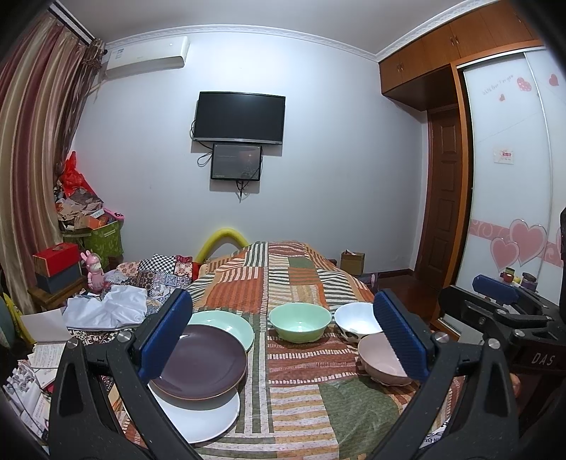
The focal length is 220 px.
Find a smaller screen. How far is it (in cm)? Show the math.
Location: (236, 161)
Endpoints: (211, 160), (261, 163)
Apparent size = √((261 - 211)² + (163 - 160)²) = 50 px
Real size ≈ 39.2 cm
Distance = focal length · real size / apparent size = 220 · 39.2 / 50 = 172.5 cm
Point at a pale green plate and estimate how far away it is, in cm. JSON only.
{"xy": [226, 322], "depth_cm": 49.6}
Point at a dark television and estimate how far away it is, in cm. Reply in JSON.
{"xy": [240, 117], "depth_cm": 156.2}
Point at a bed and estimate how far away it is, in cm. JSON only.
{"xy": [293, 406], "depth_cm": 25.7}
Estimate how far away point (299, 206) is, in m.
1.89
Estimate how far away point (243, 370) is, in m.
0.31
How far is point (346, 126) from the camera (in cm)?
183.3
